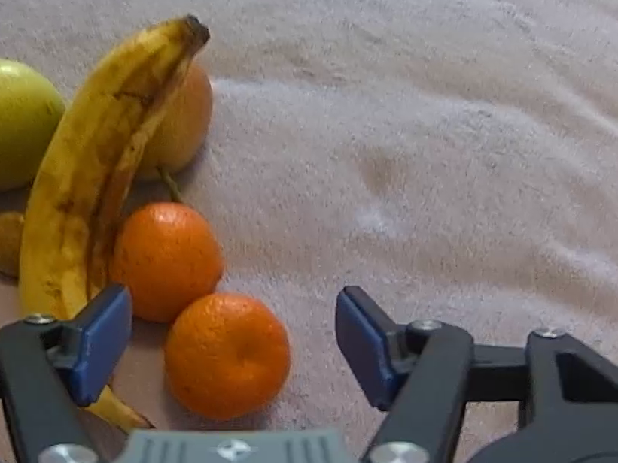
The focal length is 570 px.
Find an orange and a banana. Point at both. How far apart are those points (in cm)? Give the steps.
Orange: at (228, 347), depth: about 18.6 cm
Banana: at (86, 174), depth: about 20.8 cm
Offset in the image plane: about 7.9 cm
Depth offset = 20.8 - 18.6 = 2.2 cm
Straight-line distance = sqrt(offset in the image plane^2 + depth offset^2) = sqrt(7.9^2 + 2.2^2) = 8.2 cm
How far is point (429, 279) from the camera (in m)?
0.240
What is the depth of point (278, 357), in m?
0.190
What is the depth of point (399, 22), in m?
0.335
